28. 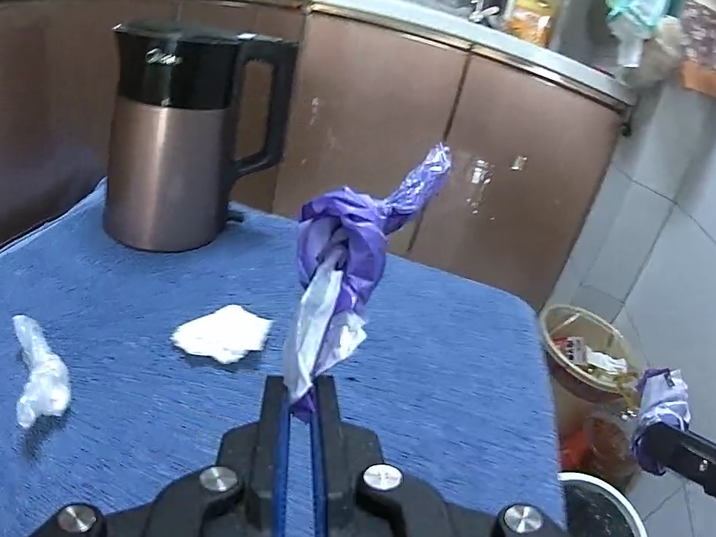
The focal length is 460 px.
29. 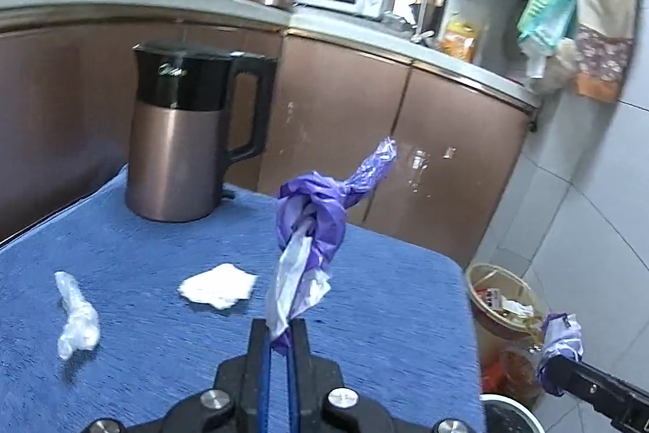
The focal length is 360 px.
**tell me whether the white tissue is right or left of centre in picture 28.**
left

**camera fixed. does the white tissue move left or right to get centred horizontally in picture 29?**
right

